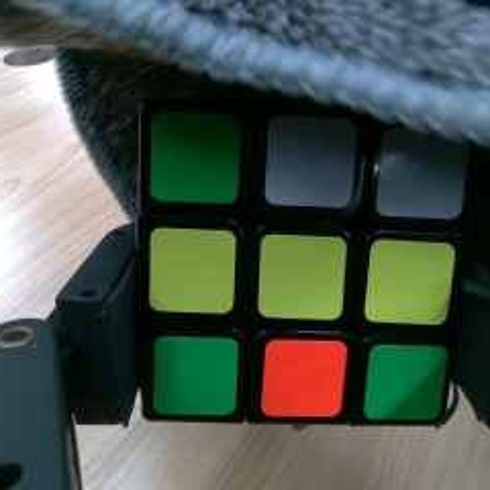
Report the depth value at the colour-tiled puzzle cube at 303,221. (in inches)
3.3in
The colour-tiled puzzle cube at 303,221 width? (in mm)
61mm
